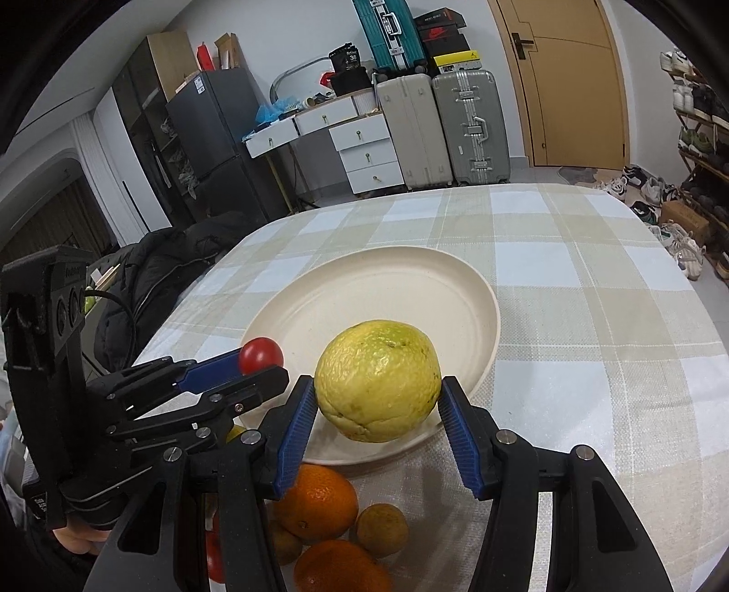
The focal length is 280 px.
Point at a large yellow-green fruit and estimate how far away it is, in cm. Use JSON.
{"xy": [378, 375], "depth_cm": 10.4}
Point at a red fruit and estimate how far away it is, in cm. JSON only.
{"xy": [262, 352], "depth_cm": 18.3}
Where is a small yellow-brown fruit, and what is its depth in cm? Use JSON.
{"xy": [381, 527], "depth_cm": 10.0}
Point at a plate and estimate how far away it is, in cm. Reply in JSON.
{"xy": [426, 288], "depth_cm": 24.3}
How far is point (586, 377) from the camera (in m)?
0.141
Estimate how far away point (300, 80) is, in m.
1.751
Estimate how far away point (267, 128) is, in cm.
177.7
